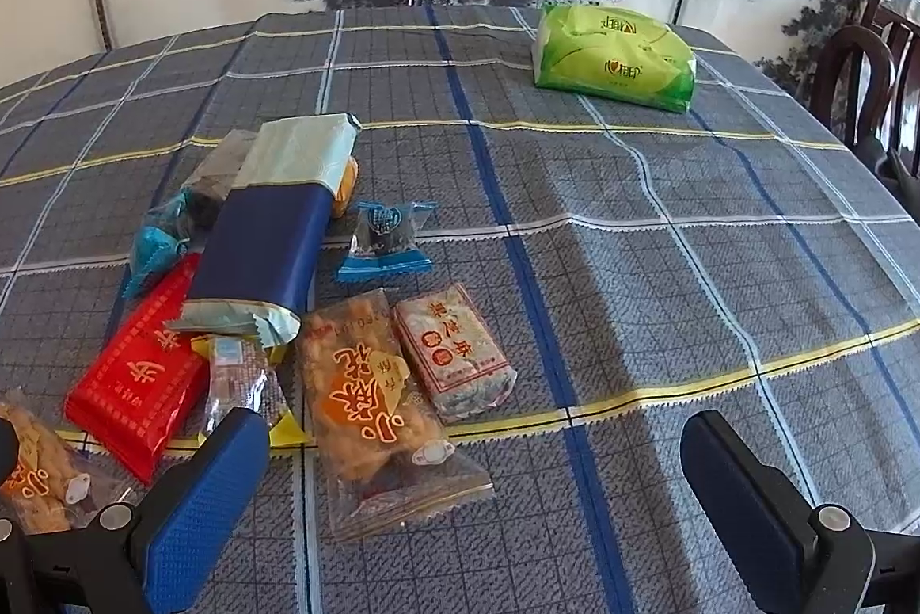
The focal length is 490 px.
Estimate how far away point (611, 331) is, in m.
0.21
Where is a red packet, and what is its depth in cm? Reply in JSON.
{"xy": [143, 368], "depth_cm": 16.7}
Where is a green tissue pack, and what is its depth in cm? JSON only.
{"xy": [614, 66], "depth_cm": 35.7}
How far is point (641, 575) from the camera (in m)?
0.14
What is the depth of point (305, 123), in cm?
22.5
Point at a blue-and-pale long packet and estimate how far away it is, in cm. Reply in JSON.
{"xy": [274, 233], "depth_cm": 19.0}
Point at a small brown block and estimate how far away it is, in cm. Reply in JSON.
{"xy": [452, 352], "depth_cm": 17.8}
